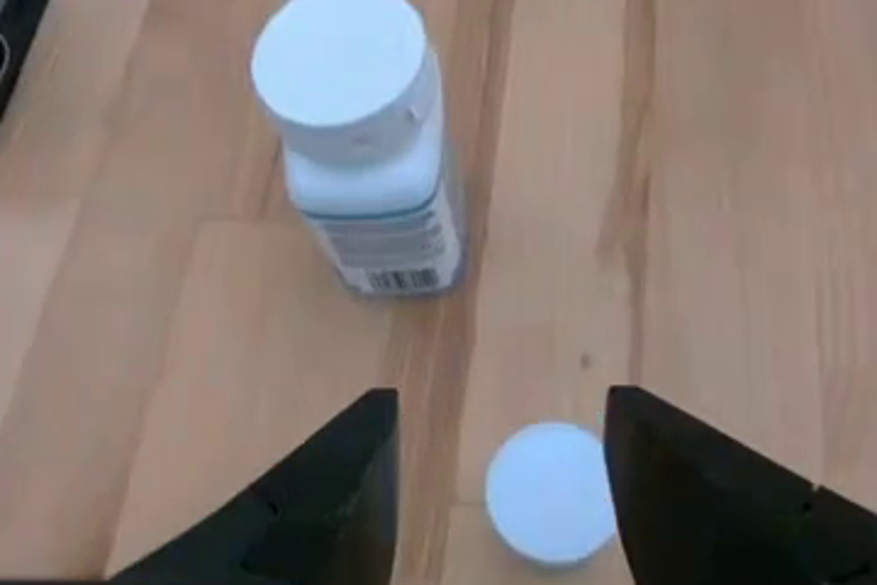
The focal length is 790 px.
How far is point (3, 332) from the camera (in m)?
0.25
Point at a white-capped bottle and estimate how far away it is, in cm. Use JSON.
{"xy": [349, 79], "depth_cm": 16.7}
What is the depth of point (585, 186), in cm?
24.0
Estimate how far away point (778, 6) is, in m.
0.25
